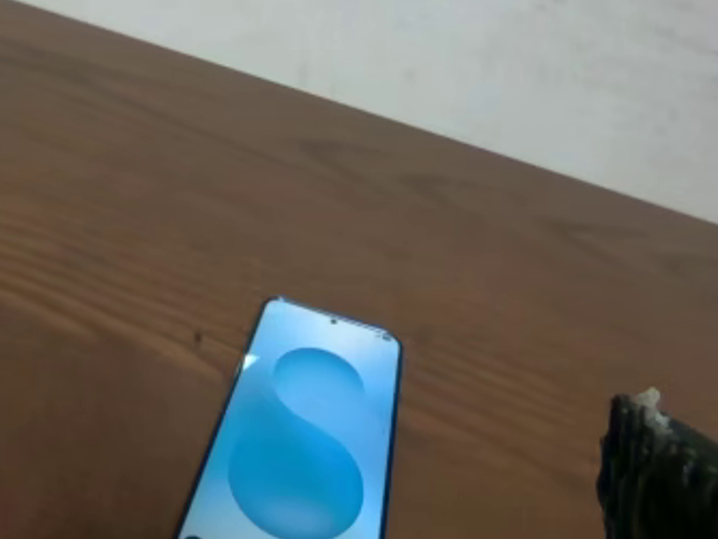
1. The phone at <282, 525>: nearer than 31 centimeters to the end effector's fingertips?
Yes
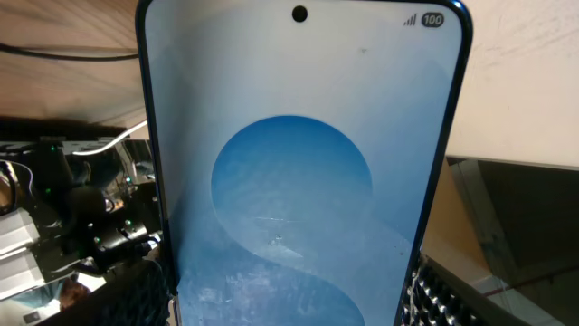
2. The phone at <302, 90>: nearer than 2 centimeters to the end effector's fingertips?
No
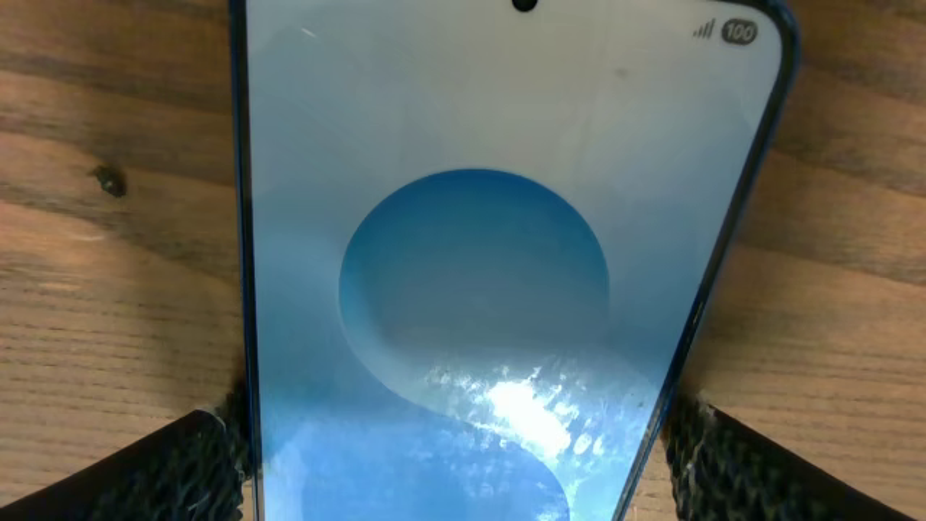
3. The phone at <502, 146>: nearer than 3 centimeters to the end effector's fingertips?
No
